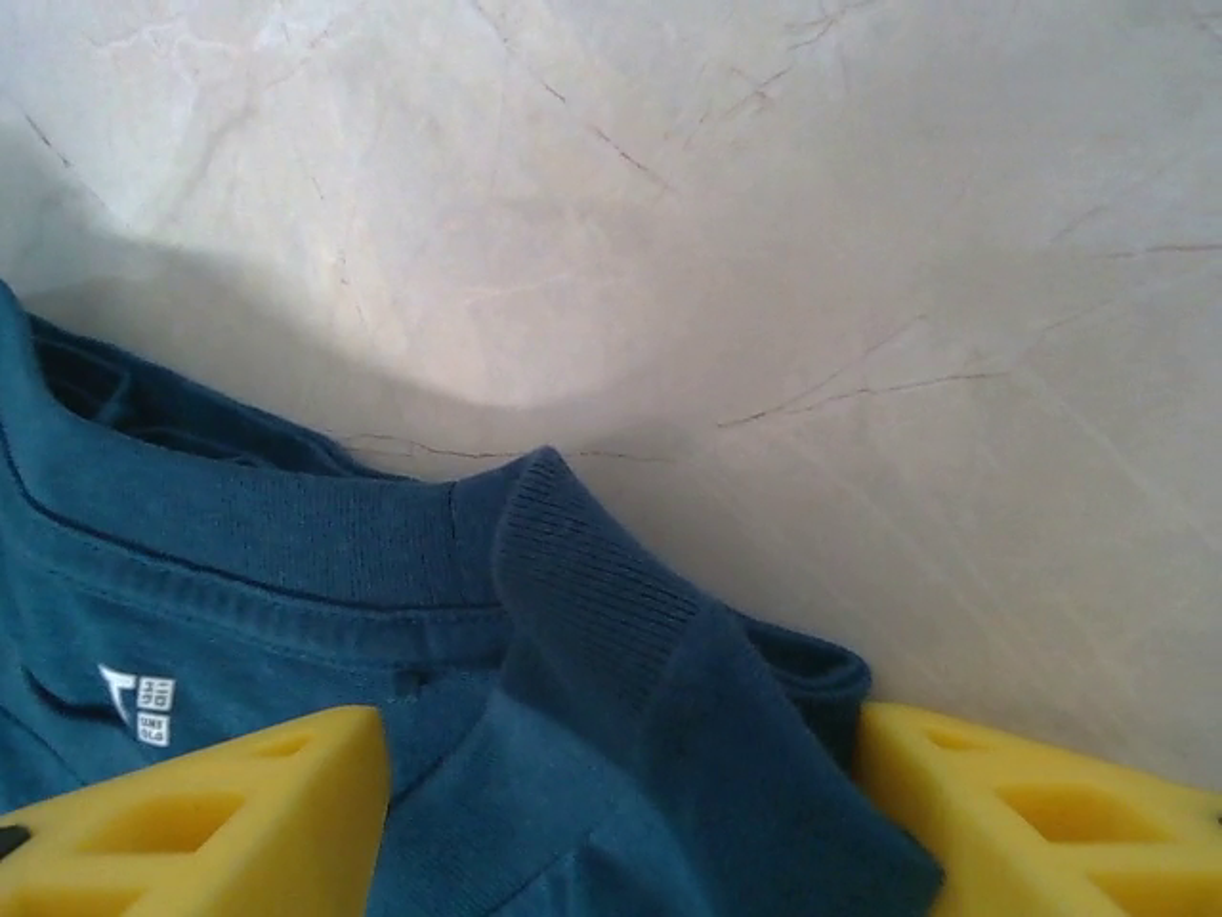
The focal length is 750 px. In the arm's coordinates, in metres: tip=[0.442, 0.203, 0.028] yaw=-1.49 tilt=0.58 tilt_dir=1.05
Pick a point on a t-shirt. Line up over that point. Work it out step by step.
T-shirt: pixel (617, 746)
Spot straight below the gripper: (614, 744)
Gap right in the image ≈ 0.007 m
Gap up in the image ≈ 0.007 m
Image right, in the arm's axes = (cos(yaw), sin(yaw)) = (cos(-1.49), sin(-1.49)) = (0.081, -0.997)
Image up, in the arm's axes = (-sin(yaw), cos(yaw)) = (0.997, 0.081)
Move = gap right × image right + gap up × image up = 0.007 × (0.081, -0.997) + 0.007 × (0.997, 0.081) = (0.008, -0.006) m
New position = tip + move = (0.442, 0.203) + (0.008, -0.006) = (0.450, 0.197) m
Distance to move = √(0.008² + (-0.006)²) = 0.010 m
Lined up already (within 0.02 m)? 0.010 < 0.02, so yes
